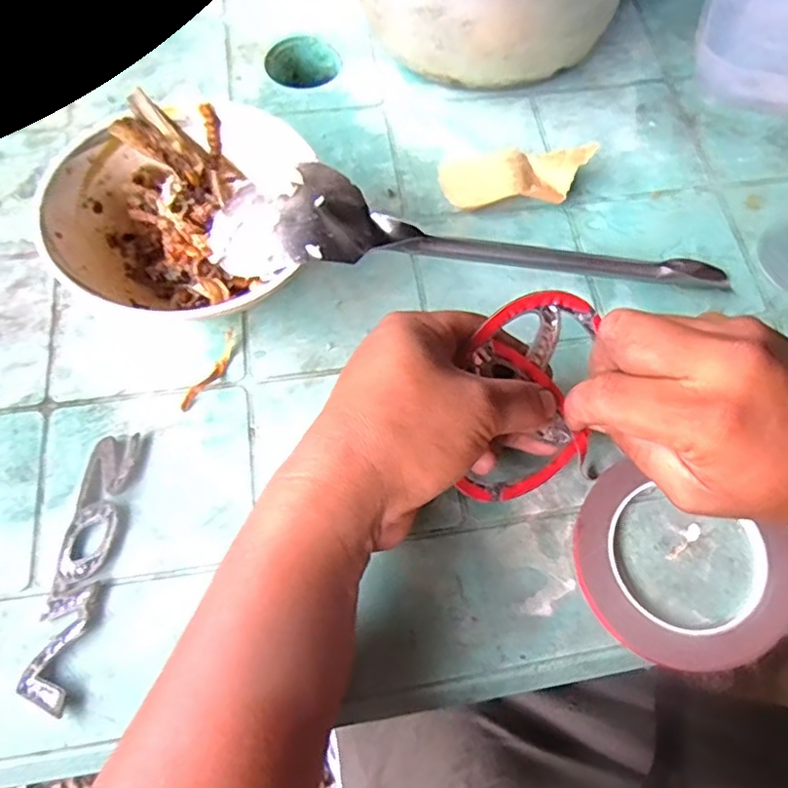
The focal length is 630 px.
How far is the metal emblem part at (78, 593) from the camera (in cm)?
30.7
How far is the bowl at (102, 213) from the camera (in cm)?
36.3
